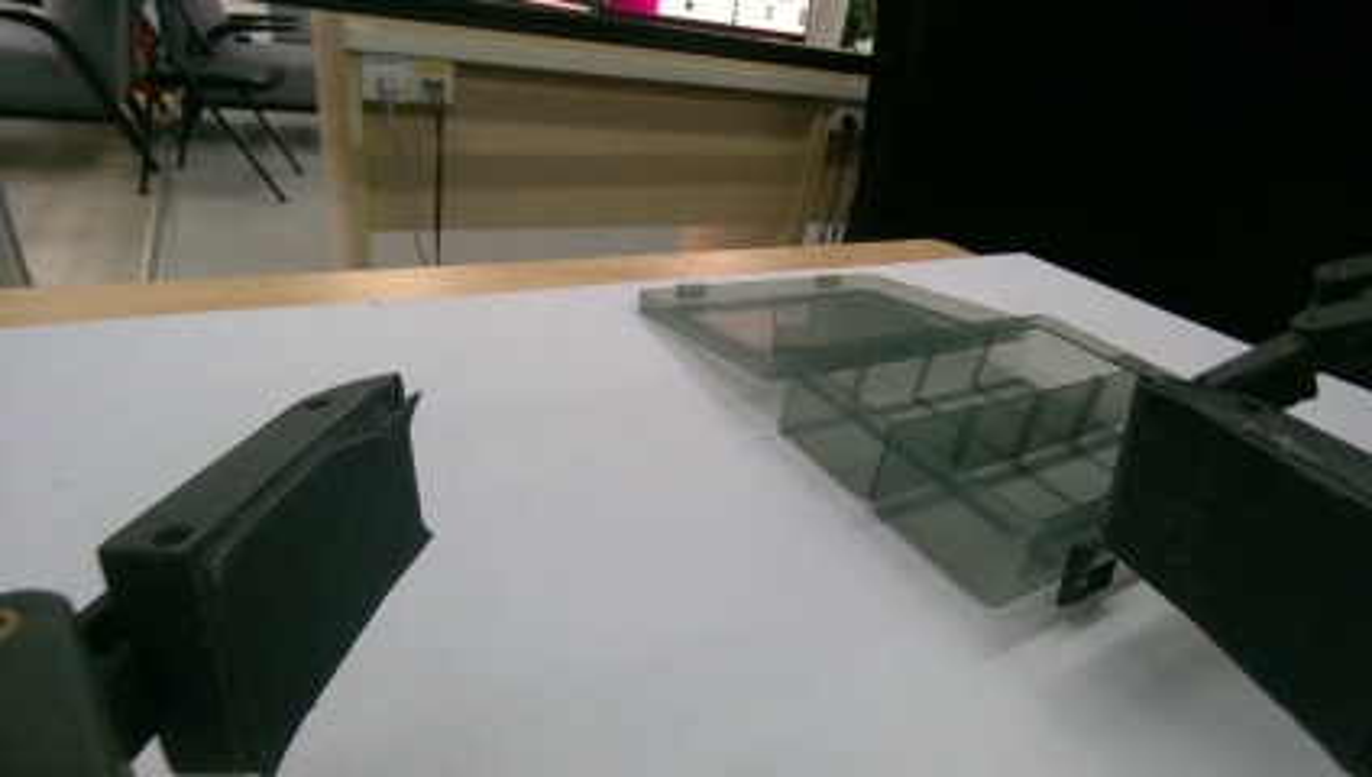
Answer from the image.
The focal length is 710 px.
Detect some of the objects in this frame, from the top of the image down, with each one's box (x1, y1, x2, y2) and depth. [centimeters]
1. dark grey chair: [155, 0, 317, 159], 282.5 cm
2. dark grey chair: [146, 0, 304, 204], 278.0 cm
3. white wall socket: [362, 55, 453, 104], 134.1 cm
4. clear grey plastic compartment box: [641, 275, 1003, 379], 43.3 cm
5. clear grey plastic compartment box: [780, 317, 1155, 605], 32.2 cm

